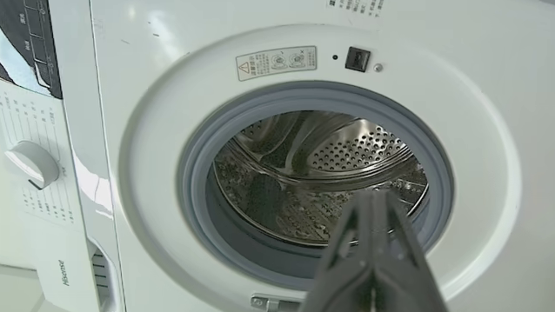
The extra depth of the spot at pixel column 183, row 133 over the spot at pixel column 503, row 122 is 8.2 centimetres.
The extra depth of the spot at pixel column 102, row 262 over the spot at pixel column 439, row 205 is 11.3 centimetres.
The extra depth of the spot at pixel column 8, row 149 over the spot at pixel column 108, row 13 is 12.3 centimetres.
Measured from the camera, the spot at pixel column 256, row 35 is 42.6 centimetres away.
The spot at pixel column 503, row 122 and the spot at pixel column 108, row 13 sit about 39.3 centimetres from each other.
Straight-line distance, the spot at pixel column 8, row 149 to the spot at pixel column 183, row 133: 20.2 centimetres.
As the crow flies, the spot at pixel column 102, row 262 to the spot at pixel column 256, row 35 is 39.6 centimetres.
